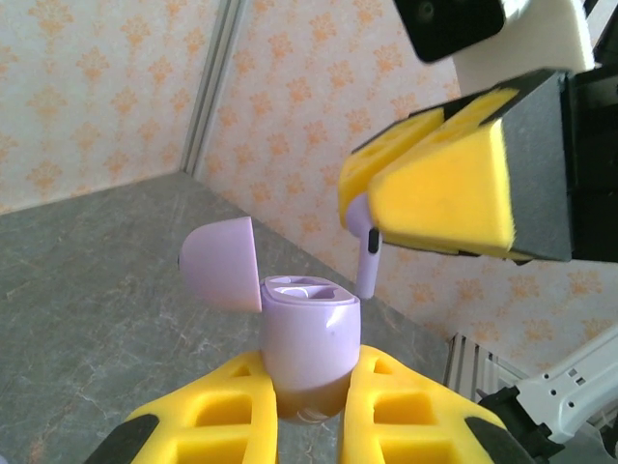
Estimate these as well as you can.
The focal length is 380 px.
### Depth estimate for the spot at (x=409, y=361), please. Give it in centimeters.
Approx. 65.6 cm.

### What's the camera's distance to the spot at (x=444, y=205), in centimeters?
Approx. 10.2 cm.

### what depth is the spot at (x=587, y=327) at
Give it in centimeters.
Approx. 67.5 cm.

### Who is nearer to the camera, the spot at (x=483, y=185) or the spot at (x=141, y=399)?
The spot at (x=483, y=185).

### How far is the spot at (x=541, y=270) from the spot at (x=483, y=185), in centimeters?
Approx. 69.7 cm.

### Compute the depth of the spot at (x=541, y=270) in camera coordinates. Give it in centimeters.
Approx. 67.9 cm.

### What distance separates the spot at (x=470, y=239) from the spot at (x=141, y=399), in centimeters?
Approx. 43.7 cm.

